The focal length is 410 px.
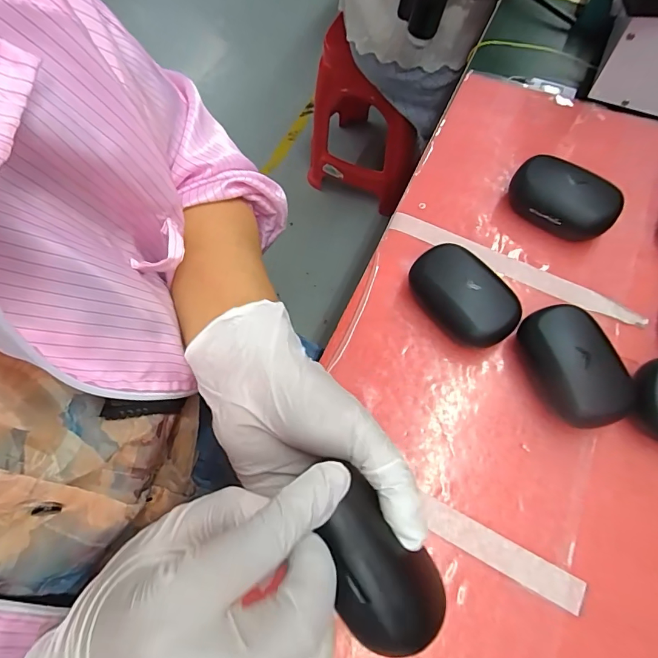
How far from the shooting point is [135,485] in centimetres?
20.7

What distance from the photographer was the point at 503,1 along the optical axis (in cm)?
52.2

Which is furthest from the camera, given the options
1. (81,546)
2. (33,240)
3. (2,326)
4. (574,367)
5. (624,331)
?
(624,331)

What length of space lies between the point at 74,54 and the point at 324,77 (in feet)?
3.48

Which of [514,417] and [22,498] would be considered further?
[514,417]

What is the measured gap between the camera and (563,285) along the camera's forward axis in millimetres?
333

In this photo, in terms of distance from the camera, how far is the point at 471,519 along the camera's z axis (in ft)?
0.88

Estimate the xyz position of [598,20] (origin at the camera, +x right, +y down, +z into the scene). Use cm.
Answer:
(31.0, -35.3, 47.2)

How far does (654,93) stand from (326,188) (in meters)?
1.05

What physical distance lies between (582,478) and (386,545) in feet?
0.57

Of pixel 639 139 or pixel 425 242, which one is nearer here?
pixel 425 242

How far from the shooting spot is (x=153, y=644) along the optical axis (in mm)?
128

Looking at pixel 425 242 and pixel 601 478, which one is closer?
pixel 601 478

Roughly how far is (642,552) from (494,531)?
94 mm

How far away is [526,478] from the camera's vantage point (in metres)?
0.28

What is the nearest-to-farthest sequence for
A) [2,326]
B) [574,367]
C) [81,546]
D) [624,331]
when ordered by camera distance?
1. [2,326]
2. [81,546]
3. [574,367]
4. [624,331]

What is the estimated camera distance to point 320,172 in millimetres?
1315

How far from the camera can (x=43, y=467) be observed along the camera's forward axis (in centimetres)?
17.3

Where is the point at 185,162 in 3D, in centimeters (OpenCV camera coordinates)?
(-9.1, -10.5, 25.9)

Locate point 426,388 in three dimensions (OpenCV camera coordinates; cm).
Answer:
(7.2, 4.4, 30.5)

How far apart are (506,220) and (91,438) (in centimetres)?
35.4

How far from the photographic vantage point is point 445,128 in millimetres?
413

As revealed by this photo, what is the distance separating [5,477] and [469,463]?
0.836ft
